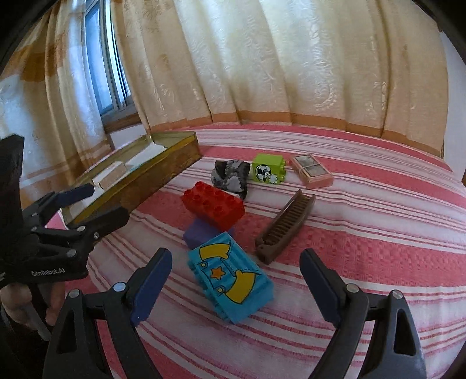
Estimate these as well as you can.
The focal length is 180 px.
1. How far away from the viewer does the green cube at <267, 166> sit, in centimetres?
23.1 centimetres
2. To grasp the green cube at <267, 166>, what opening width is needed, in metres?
0.044 metres
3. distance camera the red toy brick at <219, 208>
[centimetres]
16.2 centimetres
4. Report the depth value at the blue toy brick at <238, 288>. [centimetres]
10.8 centimetres
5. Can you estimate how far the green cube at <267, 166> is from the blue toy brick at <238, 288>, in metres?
0.165 metres
